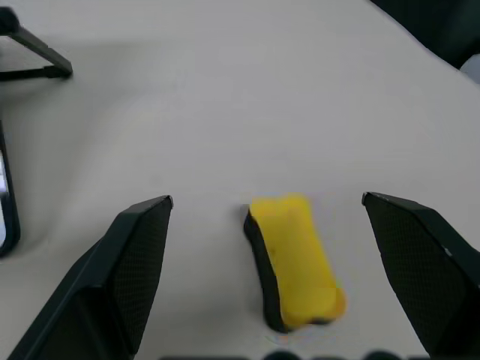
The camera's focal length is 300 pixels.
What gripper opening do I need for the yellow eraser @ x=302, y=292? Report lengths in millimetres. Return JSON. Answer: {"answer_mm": 37}
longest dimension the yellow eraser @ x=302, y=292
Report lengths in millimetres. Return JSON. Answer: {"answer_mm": 67}
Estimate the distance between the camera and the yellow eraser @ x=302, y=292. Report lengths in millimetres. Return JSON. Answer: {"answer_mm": 141}
